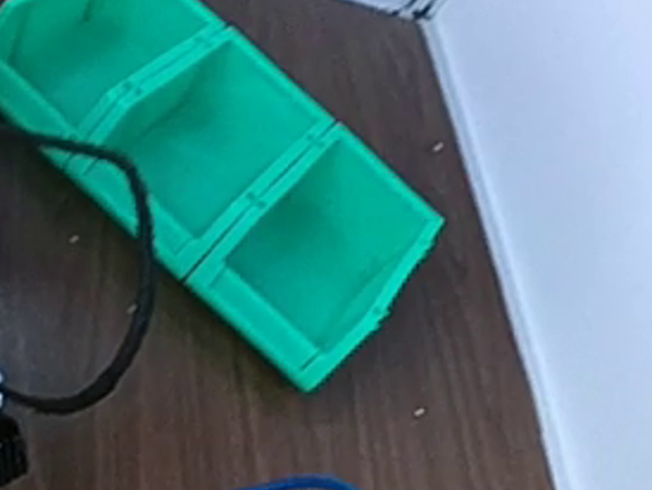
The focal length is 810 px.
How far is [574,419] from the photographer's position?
0.71 metres

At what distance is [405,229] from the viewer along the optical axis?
667 millimetres

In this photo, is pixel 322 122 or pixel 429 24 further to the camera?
pixel 429 24

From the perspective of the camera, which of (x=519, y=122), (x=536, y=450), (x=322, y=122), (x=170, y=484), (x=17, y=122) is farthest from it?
(x=519, y=122)

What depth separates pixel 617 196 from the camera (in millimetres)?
705

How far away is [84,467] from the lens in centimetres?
49.1

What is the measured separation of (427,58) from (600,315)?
37.9 cm

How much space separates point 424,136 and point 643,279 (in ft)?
0.93

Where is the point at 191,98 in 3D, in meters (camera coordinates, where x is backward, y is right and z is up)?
(-0.681, -0.116, 0.125)

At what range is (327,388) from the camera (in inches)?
24.33

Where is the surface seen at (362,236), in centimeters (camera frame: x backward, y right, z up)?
(-69.2, 3.2, 0.7)

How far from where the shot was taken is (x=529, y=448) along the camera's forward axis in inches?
27.10

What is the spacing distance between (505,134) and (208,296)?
42.4 centimetres

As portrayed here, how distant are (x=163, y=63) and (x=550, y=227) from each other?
406 millimetres

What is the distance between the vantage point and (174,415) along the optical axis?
54.3 centimetres

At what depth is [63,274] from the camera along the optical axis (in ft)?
1.82

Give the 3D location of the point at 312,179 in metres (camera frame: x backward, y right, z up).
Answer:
(-0.681, -0.011, 0.055)

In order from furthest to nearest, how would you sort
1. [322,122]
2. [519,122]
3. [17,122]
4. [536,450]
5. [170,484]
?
1. [519,122]
2. [536,450]
3. [322,122]
4. [17,122]
5. [170,484]

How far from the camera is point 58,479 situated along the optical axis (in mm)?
478

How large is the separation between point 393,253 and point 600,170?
220 millimetres

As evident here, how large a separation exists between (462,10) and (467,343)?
0.43 m

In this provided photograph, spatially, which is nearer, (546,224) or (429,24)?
(546,224)

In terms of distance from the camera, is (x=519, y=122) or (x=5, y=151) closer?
(x=5, y=151)
